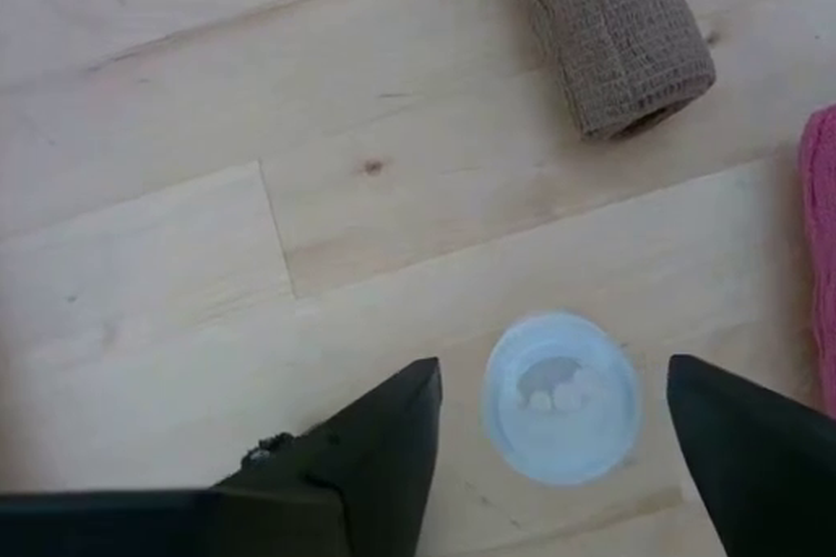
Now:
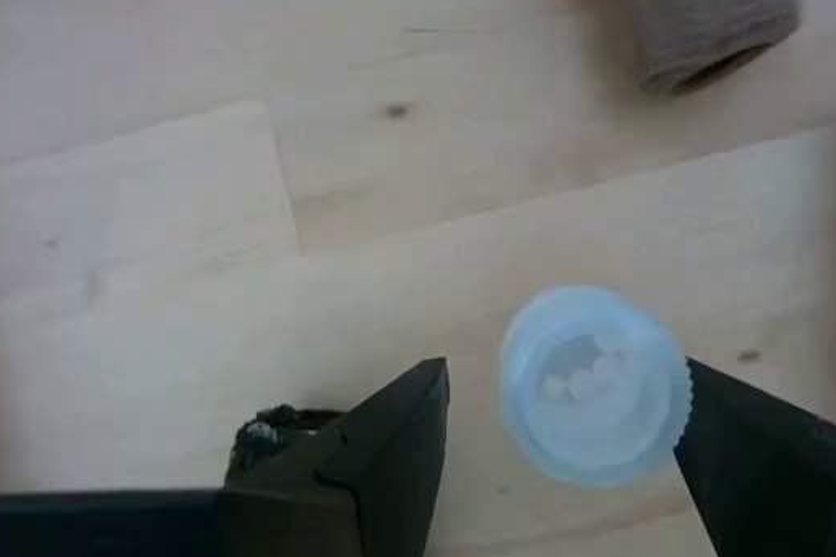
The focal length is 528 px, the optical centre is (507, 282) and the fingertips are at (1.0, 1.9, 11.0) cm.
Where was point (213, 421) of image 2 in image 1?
[217, 449]
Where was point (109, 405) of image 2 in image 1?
[125, 439]
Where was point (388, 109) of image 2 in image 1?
[365, 166]
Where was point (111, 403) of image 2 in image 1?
[126, 437]
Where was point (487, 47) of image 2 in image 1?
[450, 107]
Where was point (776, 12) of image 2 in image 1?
[688, 75]
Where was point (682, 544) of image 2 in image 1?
[654, 543]
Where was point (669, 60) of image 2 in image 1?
[599, 120]
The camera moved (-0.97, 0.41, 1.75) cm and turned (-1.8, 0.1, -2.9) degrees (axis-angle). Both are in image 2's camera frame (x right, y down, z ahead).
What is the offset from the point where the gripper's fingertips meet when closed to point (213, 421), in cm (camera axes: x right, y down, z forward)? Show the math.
Same point in image 1: (217, 449)
Lens distortion: small
Without the rotation = (217, 449) rotated by (1.8, -0.1, 2.9) degrees = (211, 416)
Parallax in y = 416 - 421 = -5 px, too small to triangulate
Estimated depth ~ 14.8 cm
Right of the camera = (x - centre x) * depth / focal length = (213 - 507) * 14.8 / 528 = -8.2 cm
Down from the camera = (y - centre y) * depth / focal length = (421 - 282) * 14.8 / 528 = 3.9 cm
Offset = (right, down, depth) - fingertips = (-8.2, 3.9, 14.8) - (1.0, 1.9, 11.0) = (-9.2, 2.0, 3.8) cm
Would closing now pinch that exact spot? no
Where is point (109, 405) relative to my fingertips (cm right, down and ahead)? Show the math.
Same point in image 1: (125, 439)
Lens distortion: small, but the shift is too small to rely on once the turn is undone
Estimated depth ~ 14.9 cm
Right of the camera ~ -11.4 cm
Down from the camera ~ 3.5 cm
Offset = (right, down, depth) - fingertips = (-11.4, 3.5, 14.9) - (1.0, 1.9, 11.0) = (-12.4, 1.6, 3.9) cm
Would closing now pinch that exact spot? no
